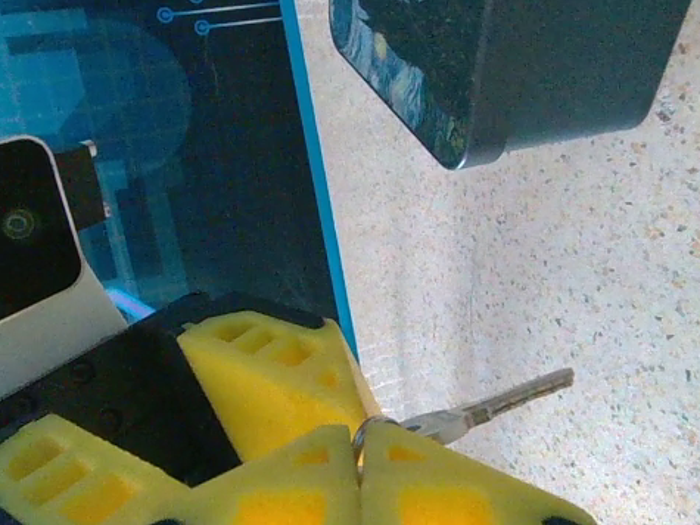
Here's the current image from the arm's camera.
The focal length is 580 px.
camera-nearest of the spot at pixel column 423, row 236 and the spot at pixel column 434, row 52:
The spot at pixel column 434, row 52.
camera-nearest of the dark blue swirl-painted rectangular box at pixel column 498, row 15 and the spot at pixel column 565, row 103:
The dark blue swirl-painted rectangular box at pixel column 498, row 15.
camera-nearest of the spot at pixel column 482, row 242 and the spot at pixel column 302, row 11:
The spot at pixel column 482, row 242.
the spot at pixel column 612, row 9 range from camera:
161 mm.
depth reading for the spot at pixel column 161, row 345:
156 mm.
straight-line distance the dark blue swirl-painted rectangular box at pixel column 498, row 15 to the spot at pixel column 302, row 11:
475 mm.
